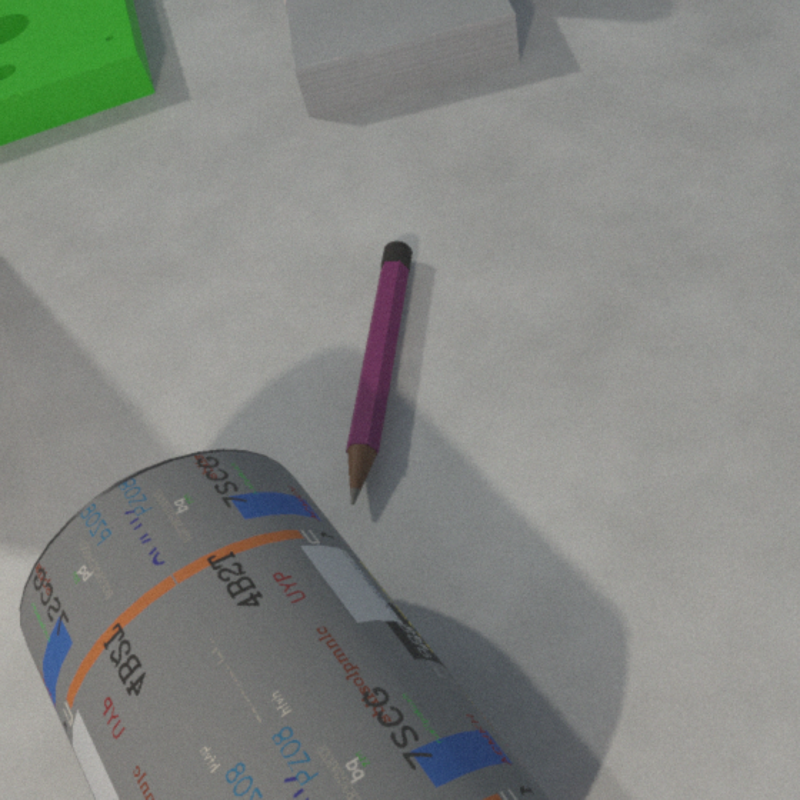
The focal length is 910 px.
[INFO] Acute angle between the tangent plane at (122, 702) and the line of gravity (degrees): 59°
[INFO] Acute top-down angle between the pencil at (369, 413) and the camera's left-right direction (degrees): 83°
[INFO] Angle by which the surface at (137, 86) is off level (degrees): 90°
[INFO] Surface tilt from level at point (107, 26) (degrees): 0°
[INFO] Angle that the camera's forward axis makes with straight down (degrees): 39°
